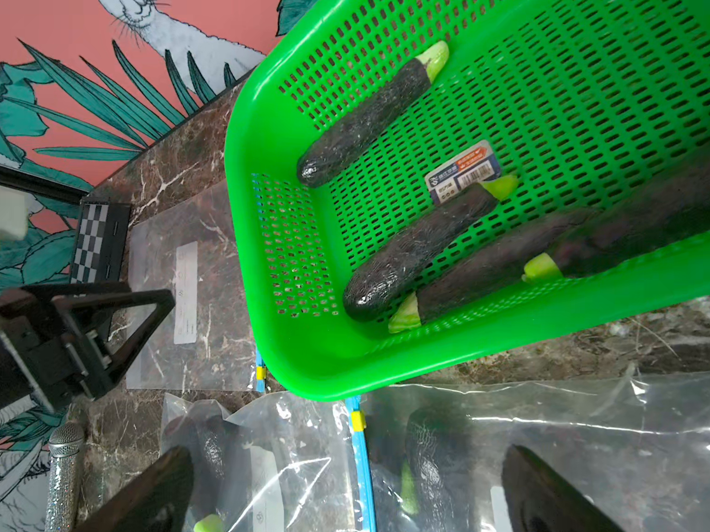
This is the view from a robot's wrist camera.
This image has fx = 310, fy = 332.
Which half of the frame is the better place to drop a tool that must not touch the part of the green basket at 596,89, right or left? left
Splitting the image down the middle and listing items per half, on which half's list, right or left, does the green basket at 596,89 not appear? left
